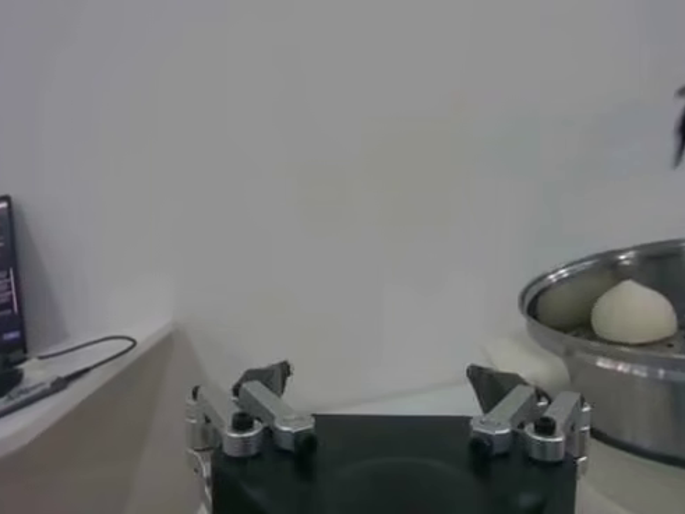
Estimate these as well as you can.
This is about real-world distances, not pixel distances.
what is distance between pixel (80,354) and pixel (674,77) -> 917 millimetres
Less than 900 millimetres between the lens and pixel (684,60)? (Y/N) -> Y
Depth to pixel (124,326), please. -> 776 millimetres
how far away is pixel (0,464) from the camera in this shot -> 844 millimetres
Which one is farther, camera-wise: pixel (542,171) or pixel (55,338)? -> pixel (55,338)
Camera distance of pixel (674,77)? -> 624 millimetres
